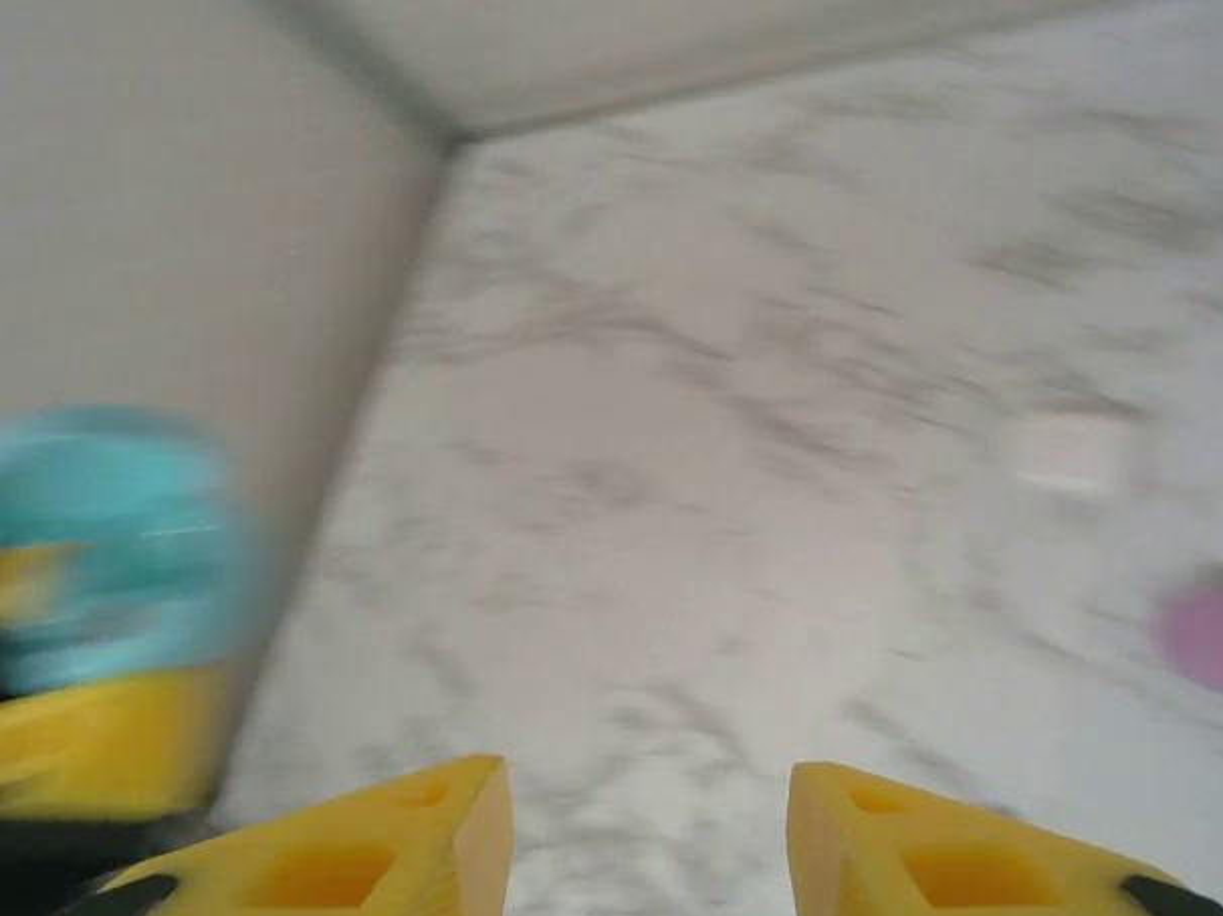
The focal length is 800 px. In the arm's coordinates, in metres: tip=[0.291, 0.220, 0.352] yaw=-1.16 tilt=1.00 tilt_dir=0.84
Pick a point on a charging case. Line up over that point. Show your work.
Charging case: at (120, 545)
Going straight down, the gripper lands at: (1063, 830)
Gap right in the image ≈ -0.138 m
Gap up in the image ≈ 0.055 m
Image right, in the arm's axes = (cos(yaw), sin(yaw)) = (cos(-1.16), sin(-1.16)) = (0.399, -0.917)
Image up, in the arm's axes = (-sin(yaw), cos(yaw)) = (0.917, 0.399)
Move = gap right × image right + gap up × image up = -0.138 × (0.399, -0.917) + 0.055 × (0.917, 0.399) = (-0.005, 0.148) m
New position = tip + move = (0.291, 0.220) + (-0.005, 0.148) = (0.286, 0.368) m
Length of the move = √((-0.005)² + 0.148²) = 0.148 m
Lined up before the move (within 0.02 m)? 0.148 ≥ 0.02, so no
